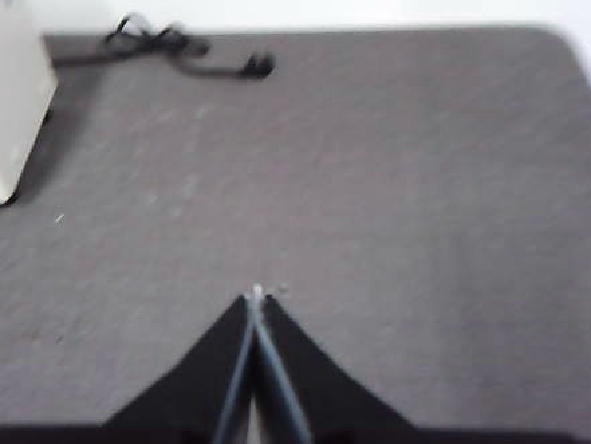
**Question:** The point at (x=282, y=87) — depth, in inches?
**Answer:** About 32.5 inches.

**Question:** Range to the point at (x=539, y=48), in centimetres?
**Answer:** About 89.1 centimetres.

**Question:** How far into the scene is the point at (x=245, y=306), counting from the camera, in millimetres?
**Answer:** About 121 millimetres.

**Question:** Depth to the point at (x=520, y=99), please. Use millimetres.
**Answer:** About 816 millimetres.

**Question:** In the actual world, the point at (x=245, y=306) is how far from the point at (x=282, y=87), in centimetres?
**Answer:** About 73.3 centimetres.

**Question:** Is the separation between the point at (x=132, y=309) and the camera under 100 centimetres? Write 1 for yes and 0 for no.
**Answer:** 1

